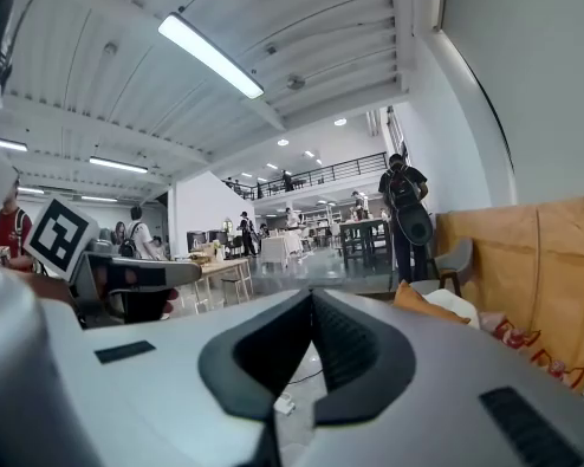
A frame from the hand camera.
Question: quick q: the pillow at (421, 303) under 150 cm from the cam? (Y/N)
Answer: Y

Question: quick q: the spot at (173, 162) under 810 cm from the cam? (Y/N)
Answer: Y

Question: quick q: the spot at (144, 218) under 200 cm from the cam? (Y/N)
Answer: N

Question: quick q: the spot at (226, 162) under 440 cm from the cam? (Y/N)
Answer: Y

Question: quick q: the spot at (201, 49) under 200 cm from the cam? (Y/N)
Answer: Y

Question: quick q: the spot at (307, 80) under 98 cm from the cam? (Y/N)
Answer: N

